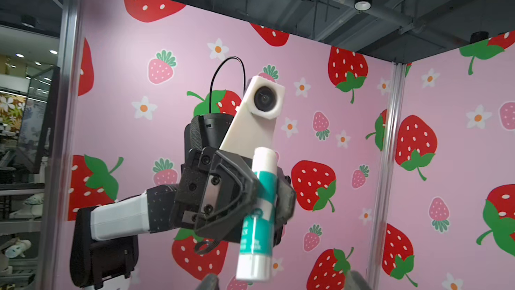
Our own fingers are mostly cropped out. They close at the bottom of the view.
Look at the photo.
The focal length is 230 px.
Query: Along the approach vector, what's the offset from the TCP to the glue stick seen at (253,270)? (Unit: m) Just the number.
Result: 0.03
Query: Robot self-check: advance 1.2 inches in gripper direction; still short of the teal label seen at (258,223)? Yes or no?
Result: yes
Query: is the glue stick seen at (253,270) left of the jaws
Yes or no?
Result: yes
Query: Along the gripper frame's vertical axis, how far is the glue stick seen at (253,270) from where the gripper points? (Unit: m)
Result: 0.03 down
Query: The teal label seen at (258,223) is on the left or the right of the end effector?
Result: left
